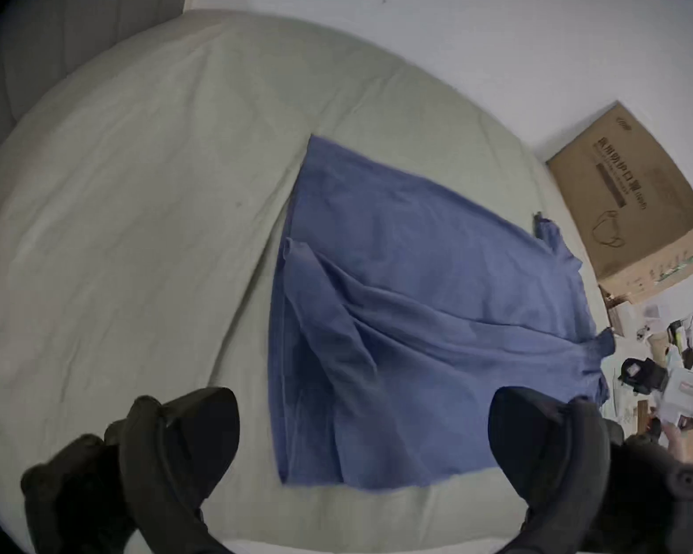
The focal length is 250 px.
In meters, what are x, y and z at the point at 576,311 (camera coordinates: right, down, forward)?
(0.455, 0.070, 0.356)

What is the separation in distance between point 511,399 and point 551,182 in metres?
1.003

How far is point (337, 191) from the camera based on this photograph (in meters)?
0.228

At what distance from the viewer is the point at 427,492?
0.483 feet

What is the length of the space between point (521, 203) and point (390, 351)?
447mm

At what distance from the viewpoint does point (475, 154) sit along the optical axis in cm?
41.1

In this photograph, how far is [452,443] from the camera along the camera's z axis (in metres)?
0.170

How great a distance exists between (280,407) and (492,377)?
20.1cm

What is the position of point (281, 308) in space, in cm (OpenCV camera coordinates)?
(-4.5, 2.1, 17.0)

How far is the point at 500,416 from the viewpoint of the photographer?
0.235 feet

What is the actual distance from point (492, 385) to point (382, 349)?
0.436 ft

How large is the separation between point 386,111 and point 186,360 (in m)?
0.409

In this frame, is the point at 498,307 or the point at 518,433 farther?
the point at 498,307

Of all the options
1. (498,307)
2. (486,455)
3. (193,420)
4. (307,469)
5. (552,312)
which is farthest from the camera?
(552,312)

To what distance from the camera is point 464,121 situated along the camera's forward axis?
480mm

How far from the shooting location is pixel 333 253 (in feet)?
0.655

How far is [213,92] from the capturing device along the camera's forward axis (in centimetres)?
22.6

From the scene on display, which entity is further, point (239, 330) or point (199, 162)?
point (199, 162)

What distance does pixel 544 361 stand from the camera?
255mm

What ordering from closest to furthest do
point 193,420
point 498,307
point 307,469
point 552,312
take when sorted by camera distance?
point 193,420 < point 307,469 < point 498,307 < point 552,312

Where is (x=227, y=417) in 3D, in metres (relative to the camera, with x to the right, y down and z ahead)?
(-0.044, 0.050, 0.075)

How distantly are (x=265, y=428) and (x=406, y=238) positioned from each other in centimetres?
20.2

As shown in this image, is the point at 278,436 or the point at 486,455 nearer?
the point at 278,436
